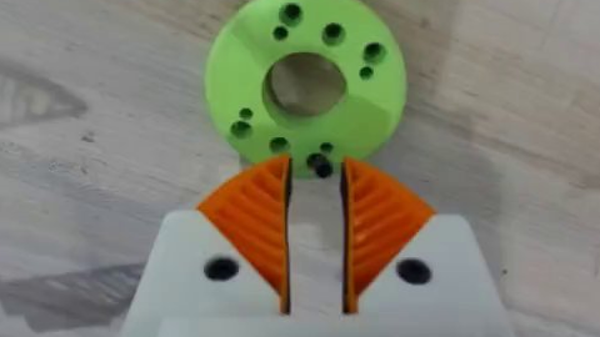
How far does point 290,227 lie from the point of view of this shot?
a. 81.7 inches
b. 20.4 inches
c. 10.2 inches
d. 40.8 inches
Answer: c
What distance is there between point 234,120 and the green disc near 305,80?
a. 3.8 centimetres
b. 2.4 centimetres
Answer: a
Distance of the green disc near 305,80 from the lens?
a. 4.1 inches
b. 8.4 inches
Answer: b
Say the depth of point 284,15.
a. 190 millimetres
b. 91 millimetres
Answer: a
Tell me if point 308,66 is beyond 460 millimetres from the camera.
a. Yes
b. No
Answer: b
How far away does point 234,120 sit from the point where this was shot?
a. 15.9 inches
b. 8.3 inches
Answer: b
